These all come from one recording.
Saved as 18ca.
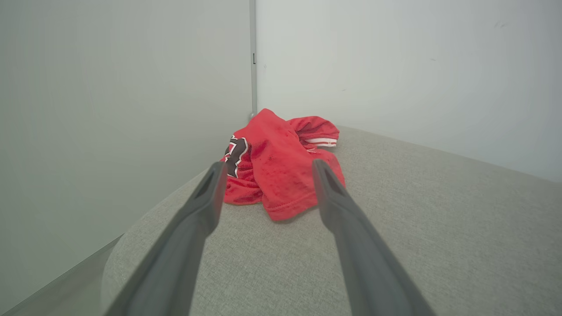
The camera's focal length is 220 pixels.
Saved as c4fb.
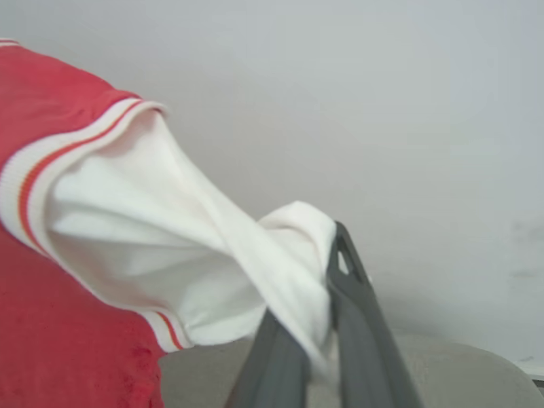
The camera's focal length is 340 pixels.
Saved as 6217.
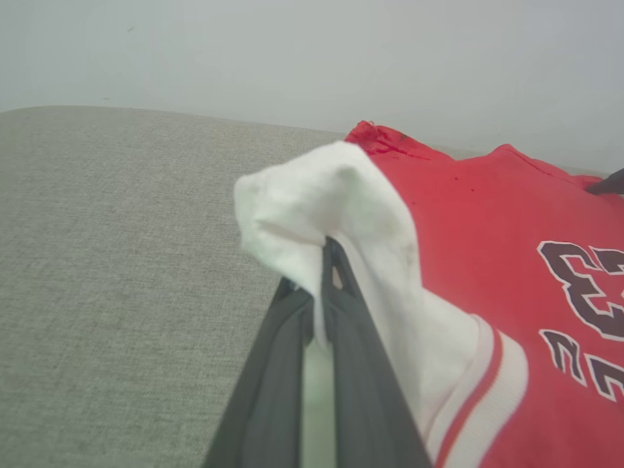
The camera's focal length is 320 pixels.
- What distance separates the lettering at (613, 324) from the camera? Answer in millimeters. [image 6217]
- 181 millimetres, roughly.
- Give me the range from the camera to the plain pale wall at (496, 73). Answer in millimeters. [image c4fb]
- Somewhere near 329 millimetres.
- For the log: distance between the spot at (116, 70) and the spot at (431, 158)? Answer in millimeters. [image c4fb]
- They're about 395 millimetres apart.
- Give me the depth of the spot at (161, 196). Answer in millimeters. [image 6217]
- 232 millimetres from the camera.
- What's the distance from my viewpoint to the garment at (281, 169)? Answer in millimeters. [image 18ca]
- It's about 265 millimetres away.
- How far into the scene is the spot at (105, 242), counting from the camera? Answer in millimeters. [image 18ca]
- Roughly 516 millimetres from the viewpoint.
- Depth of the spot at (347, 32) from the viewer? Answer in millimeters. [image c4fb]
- Around 337 millimetres.
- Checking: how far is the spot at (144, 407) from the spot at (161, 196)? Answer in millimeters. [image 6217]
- Somewhere around 143 millimetres.
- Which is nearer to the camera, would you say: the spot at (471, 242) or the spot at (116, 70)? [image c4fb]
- Should be the spot at (116, 70).
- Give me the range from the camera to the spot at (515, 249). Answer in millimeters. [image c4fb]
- Around 467 millimetres.
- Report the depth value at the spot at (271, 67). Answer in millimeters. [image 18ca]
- That's 800 millimetres.
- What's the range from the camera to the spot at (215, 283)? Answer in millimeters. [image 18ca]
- It's 215 millimetres away.
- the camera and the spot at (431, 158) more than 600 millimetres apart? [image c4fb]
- No.
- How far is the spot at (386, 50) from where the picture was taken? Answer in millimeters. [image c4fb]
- 340 millimetres or so.
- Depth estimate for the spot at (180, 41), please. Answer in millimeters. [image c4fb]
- Somewhere near 376 millimetres.
